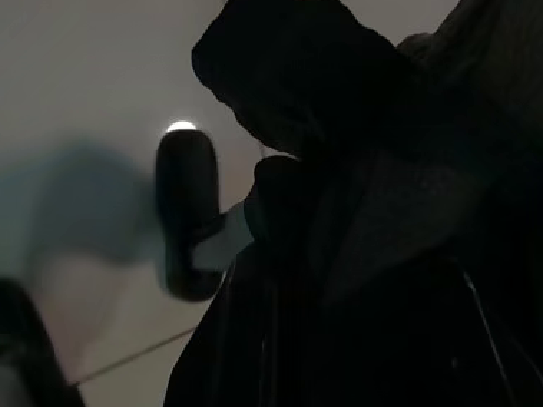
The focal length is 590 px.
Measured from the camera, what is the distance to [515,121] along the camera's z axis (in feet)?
0.269

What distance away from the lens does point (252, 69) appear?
92 mm

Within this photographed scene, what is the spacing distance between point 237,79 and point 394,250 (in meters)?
0.037

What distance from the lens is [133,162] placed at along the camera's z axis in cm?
62.7

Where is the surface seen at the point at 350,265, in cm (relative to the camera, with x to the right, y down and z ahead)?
(1.2, 0.9, 8.7)

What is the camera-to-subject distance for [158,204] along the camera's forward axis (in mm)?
640

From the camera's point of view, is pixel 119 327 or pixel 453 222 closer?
pixel 453 222

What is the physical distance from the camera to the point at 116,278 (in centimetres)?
63.0

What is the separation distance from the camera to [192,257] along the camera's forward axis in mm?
594

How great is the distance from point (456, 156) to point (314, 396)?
0.041 metres

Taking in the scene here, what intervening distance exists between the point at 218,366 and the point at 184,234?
21.46 inches

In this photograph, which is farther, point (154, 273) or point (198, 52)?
point (154, 273)

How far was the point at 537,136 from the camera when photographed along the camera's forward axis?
8.4cm

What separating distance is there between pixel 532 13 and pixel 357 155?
0.034m

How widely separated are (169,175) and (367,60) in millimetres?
549

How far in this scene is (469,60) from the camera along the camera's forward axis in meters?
0.083

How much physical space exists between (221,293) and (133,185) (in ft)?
1.817

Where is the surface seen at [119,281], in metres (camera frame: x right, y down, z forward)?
(-0.162, 0.082, 0.632)

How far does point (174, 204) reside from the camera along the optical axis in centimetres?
62.4

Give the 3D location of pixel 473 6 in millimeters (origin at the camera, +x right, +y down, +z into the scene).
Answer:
(32, -31, 90)
